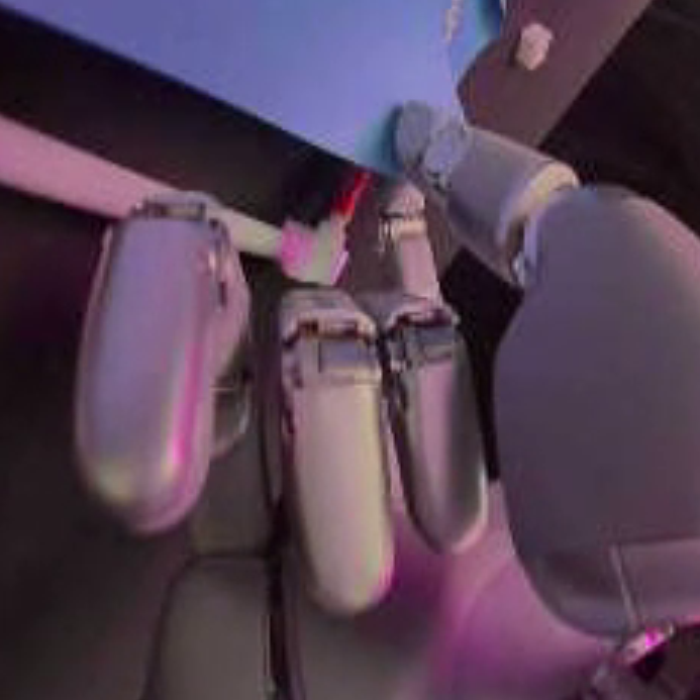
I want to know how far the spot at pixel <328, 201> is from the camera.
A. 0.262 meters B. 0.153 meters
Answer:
B. 0.153 meters
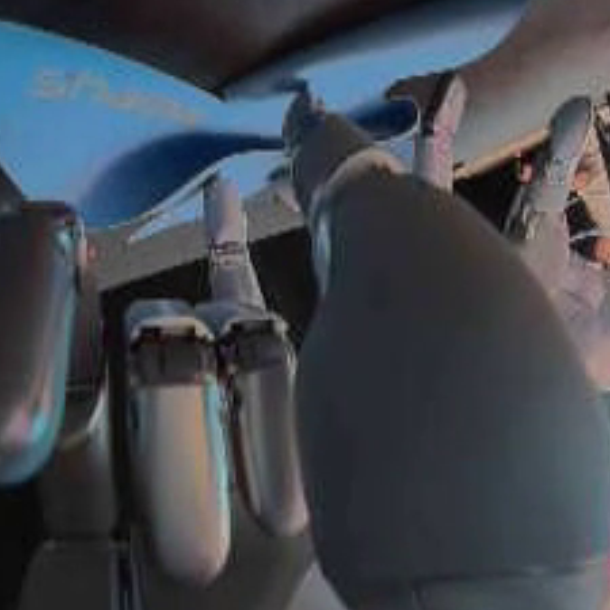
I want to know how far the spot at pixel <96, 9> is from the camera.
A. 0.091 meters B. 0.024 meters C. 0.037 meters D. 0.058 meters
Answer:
D. 0.058 meters
